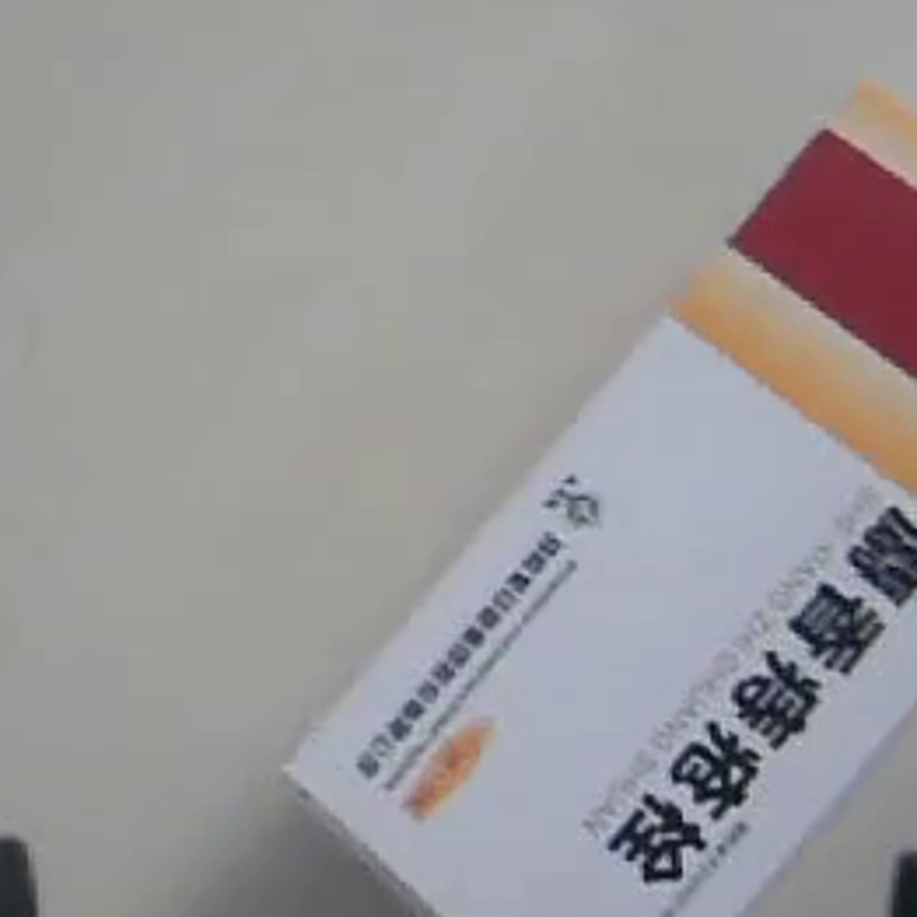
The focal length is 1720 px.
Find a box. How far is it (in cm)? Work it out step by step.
Pixel: (747, 596)
Edges: (576, 417), (915, 705)
Apparent size = sqrt((915 - 576)^2 + (705 - 417)^2) = 445 px
Actual size: about 5.9 cm
Depth = focal length * actual size / apparent size = 1720 * 5.9 / 445 = 22.8 cm
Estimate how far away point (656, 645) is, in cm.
22.8
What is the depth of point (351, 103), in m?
0.295
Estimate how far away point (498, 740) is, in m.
0.231
